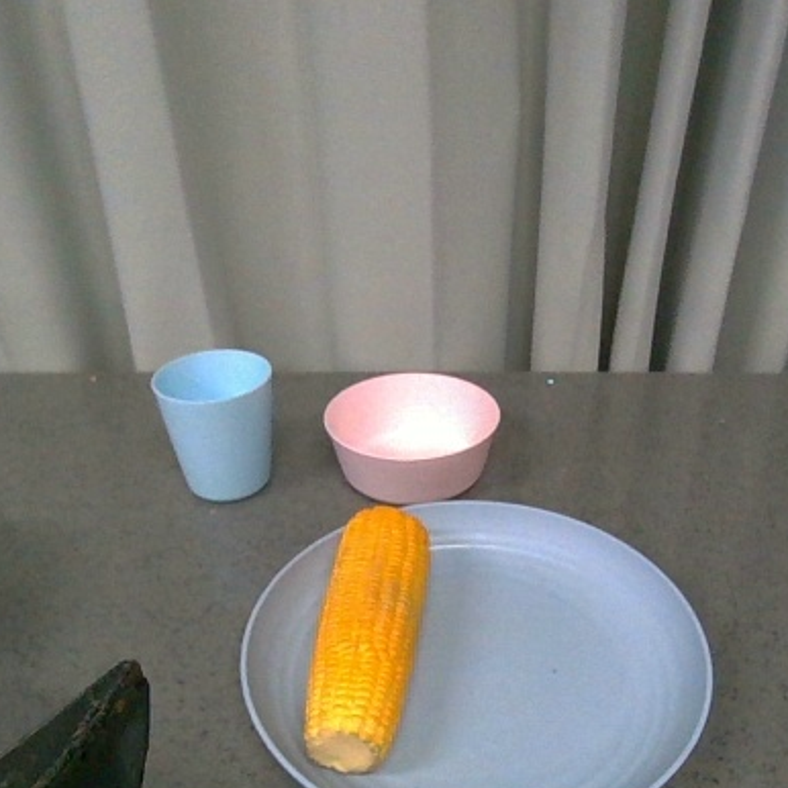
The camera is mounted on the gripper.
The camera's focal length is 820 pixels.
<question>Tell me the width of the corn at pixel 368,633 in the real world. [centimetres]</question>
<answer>Roughly 4.8 centimetres</answer>
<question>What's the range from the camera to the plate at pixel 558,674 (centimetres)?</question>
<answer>Roughly 40.9 centimetres</answer>
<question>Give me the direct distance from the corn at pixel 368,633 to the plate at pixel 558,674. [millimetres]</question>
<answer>Roughly 103 millimetres</answer>
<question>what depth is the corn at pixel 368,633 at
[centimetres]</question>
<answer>Roughly 37.6 centimetres</answer>
